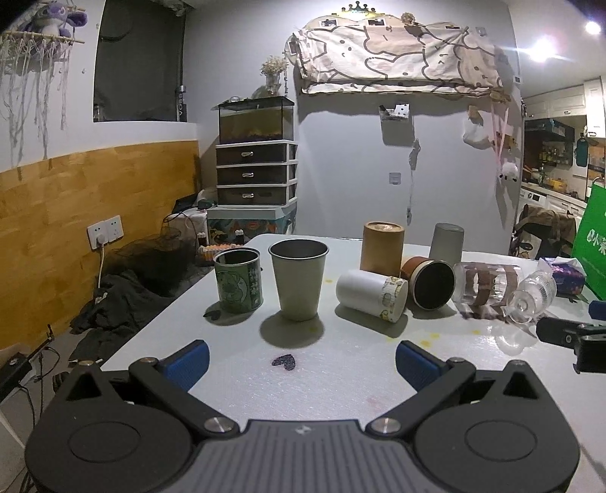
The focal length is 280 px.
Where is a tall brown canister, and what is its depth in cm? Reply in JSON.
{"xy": [383, 248], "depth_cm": 41.6}
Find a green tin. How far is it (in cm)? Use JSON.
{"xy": [238, 279], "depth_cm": 39.8}
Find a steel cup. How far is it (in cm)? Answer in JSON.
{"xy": [298, 278], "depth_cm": 36.6}
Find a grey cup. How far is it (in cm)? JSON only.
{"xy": [447, 241], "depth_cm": 46.6}
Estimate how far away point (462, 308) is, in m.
0.416
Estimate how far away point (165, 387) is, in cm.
7.4
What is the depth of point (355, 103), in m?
1.065
